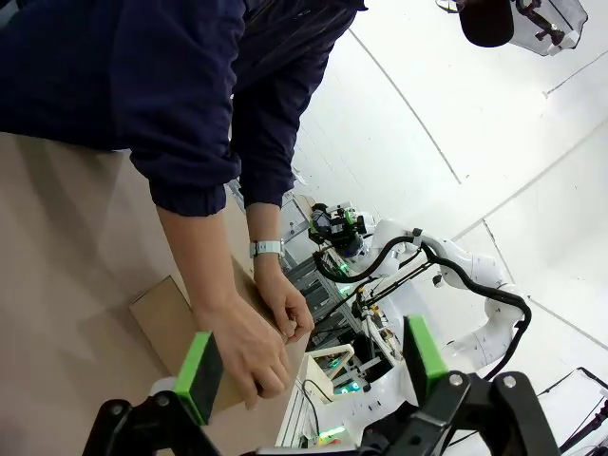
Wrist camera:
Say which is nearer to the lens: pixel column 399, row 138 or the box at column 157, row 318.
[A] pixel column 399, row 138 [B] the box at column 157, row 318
B

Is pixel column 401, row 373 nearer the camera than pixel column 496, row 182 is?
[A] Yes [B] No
A

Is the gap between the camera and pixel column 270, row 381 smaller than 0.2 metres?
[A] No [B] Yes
A

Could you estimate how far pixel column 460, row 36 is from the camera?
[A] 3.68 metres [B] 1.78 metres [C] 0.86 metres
A

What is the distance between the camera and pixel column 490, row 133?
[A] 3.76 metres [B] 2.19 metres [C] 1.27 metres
A

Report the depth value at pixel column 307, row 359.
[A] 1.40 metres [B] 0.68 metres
A

